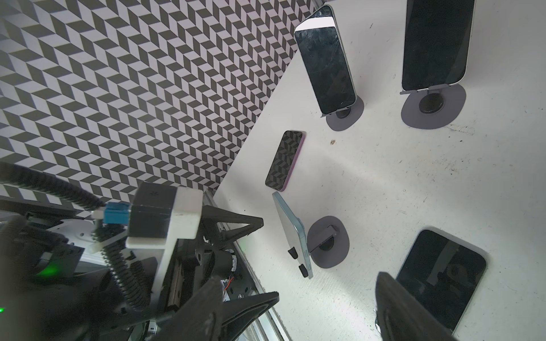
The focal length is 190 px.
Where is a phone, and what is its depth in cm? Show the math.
Location: (317, 38)
Endpoints: (305, 65), (344, 54)
Span in pixels = sqrt((344 - 305)**2 + (65 - 54)**2) = 41 px
Real span ~ 7.0 cm
Depth = focal length * real span / span in pixels = 190 * 7.0 / 41 = 32.4 cm
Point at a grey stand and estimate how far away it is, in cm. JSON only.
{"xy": [431, 112], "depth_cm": 30.5}
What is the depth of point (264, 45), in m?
0.62
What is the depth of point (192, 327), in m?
0.07
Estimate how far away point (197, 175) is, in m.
0.67
